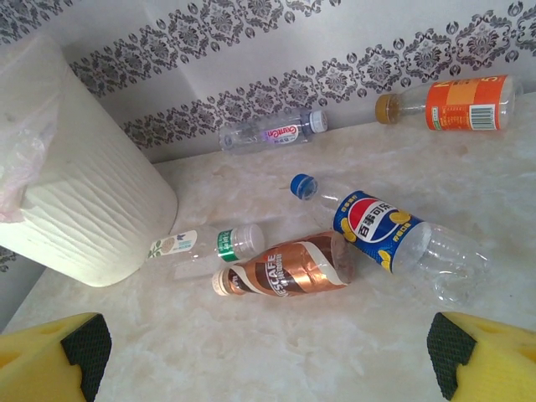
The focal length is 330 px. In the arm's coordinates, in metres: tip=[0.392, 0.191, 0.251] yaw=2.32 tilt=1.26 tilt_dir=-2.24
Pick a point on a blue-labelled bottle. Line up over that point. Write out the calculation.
Blue-labelled bottle: pixel (436, 255)
Where the gripper would land: below the image
Gap right in the image: about 0.069 m
Gap up in the image: about 0.133 m
Image right, in the arm's axes = (cos(yaw), sin(yaw)) = (cos(2.32), sin(2.32)) = (-0.681, 0.732)
Image up, in the arm's axes = (-sin(yaw), cos(yaw)) = (-0.732, -0.681)
Move = gap right * image right + gap up * image up = 0.069 * (-0.681, 0.732) + 0.133 * (-0.732, -0.681) = (-0.144, -0.040) m
Goal = tip + move = (0.392, 0.191) + (-0.144, -0.040) = (0.248, 0.151) m
Length of the move = sqrt((-0.144)^2 + (-0.040)^2) = 0.149 m
Already lined up (within 0.02 m)? 0.149 >= 0.02, so no
